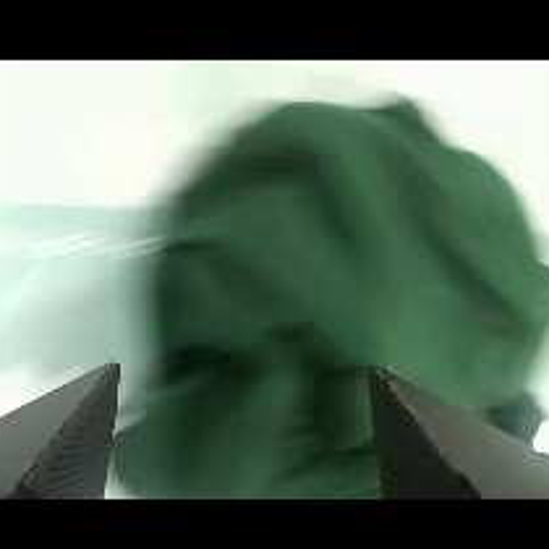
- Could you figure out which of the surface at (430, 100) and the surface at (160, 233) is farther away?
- The surface at (430, 100)
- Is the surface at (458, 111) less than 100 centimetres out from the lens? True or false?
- True
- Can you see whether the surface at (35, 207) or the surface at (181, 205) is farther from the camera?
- The surface at (181, 205)
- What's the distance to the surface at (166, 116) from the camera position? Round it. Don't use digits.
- Twenty-eight centimetres
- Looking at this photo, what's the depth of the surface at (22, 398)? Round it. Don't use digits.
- Twenty-six centimetres
